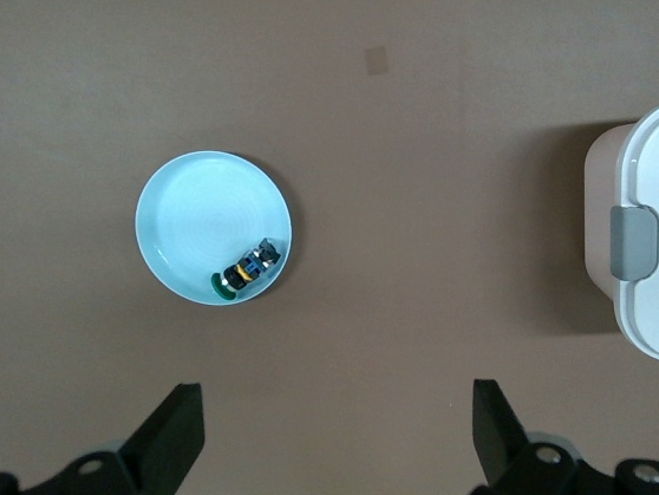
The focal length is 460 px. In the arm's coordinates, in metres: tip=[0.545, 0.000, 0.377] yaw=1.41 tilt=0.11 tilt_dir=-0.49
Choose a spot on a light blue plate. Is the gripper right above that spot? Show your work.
Light blue plate: at (209, 206)
Going straight down, the gripper lands at: (372, 207)
Error right in the image ≈ -0.194 m
Error up in the image ≈ 0.006 m
Image right, in the arm's axes = (cos(yaw), sin(yaw)) = (cos(1.41), sin(1.41)) = (0.160, 0.987)
Image up, in the arm's axes = (-sin(yaw), cos(yaw)) = (-0.987, 0.160)
Move = error right * image right + error up * image up = -0.194 * (0.160, 0.987) + 0.006 * (-0.987, 0.160) = (-0.037, -0.191) m
Goal = tip + move = (0.545, 0.000) + (-0.037, -0.191) = (0.508, -0.191) m
Length of the move = sqrt((-0.037)^2 + (-0.191)^2) = 0.195 m
Lined up (within 0.02 m)? 0.195 >= 0.02, so no
